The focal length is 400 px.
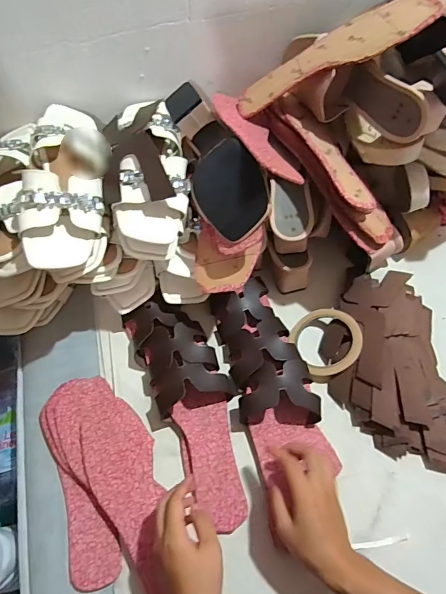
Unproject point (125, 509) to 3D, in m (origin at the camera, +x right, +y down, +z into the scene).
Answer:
(-0.116, 0.251, 0.467)

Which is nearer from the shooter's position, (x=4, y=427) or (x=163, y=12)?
(x=163, y=12)

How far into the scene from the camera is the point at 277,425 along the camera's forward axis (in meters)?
0.522

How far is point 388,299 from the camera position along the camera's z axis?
58.9cm

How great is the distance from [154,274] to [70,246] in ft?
0.481

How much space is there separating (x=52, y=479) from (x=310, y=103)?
61.3 centimetres

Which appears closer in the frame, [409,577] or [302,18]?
[409,577]

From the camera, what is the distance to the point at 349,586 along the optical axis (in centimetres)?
37.8

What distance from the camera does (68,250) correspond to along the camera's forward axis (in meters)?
0.460

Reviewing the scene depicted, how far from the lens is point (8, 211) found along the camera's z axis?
46.7 cm

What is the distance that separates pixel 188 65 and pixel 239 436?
0.524 metres

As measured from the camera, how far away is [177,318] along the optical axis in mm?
586

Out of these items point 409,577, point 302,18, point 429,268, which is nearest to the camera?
point 409,577

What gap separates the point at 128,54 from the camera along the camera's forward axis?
1.782 feet

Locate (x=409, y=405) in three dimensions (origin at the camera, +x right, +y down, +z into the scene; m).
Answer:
(0.232, 0.136, 0.516)

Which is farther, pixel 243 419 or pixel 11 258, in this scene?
pixel 243 419

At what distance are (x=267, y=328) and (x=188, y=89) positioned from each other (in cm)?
34.6

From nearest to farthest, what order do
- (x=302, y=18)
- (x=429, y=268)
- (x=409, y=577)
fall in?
(x=409, y=577), (x=302, y=18), (x=429, y=268)

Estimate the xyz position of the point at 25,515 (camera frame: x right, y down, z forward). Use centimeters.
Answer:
(-24.9, 27.5, 48.9)

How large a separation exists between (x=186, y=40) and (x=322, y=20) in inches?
7.69

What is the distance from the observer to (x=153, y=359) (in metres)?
0.546

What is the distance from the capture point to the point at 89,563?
45.4cm

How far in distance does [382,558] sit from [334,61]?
594 millimetres
